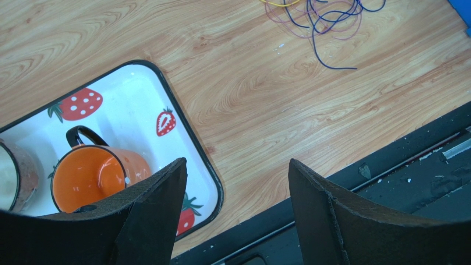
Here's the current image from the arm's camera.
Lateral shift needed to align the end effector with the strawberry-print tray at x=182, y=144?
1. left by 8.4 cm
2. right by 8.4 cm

1.

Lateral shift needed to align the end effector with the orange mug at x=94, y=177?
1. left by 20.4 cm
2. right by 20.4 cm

1.

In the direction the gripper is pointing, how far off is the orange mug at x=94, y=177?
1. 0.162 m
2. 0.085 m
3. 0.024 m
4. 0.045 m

2.

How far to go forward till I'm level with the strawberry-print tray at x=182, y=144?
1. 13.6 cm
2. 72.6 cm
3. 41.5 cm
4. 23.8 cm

1.

